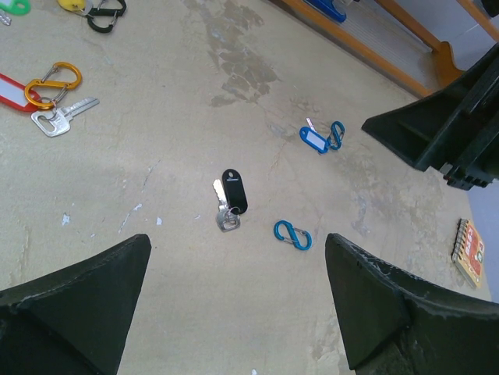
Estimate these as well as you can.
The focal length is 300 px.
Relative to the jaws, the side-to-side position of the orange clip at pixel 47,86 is 0.158 meters left.
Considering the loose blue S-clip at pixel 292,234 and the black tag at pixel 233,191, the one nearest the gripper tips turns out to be the black tag.
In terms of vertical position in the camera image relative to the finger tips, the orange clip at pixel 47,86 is further up.
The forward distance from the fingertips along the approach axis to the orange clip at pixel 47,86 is 0.145 meters.
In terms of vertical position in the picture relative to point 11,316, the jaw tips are further up.
